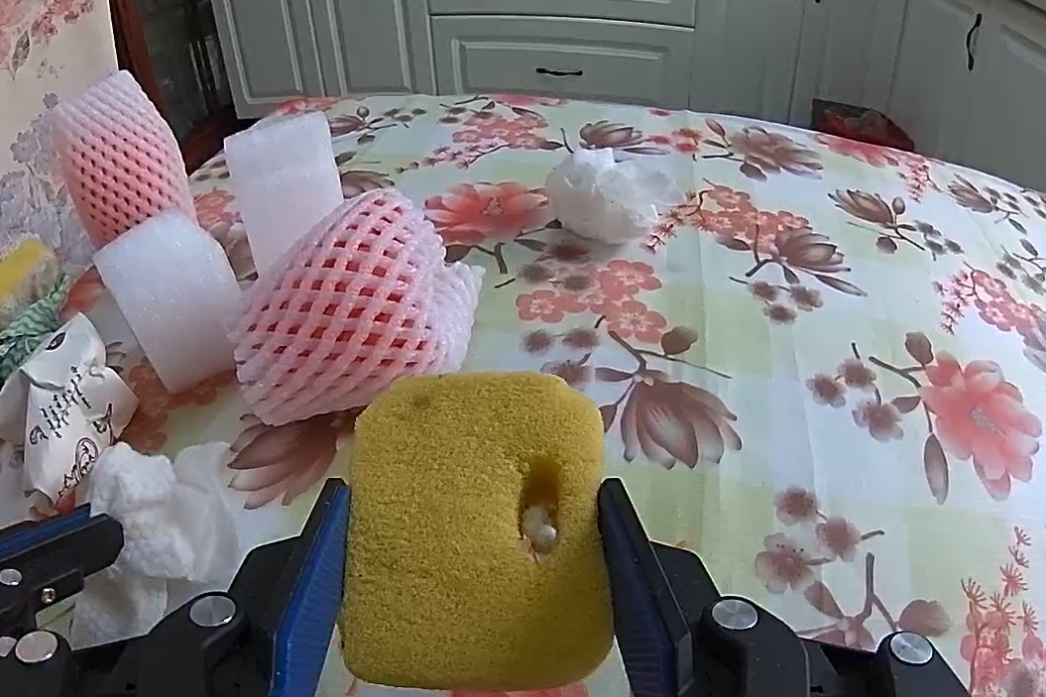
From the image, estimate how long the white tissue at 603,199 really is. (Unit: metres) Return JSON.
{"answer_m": 0.061}
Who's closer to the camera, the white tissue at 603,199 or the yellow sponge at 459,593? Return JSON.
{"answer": "yellow sponge"}
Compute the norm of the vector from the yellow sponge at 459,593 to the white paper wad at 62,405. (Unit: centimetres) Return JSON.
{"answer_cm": 19.2}
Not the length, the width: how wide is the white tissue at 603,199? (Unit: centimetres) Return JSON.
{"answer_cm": 4.2}
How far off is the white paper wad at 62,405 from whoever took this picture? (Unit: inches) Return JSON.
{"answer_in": 8.1}
